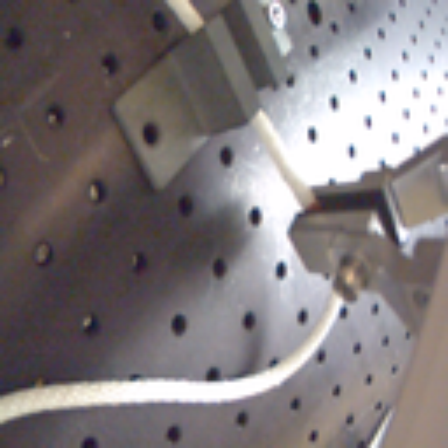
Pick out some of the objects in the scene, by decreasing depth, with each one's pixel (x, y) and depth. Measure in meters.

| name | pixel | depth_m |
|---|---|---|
| white rope | [264, 127] | 0.139 |
| gray metal bracket | [208, 85] | 0.126 |
| white rope | [36, 400] | 0.103 |

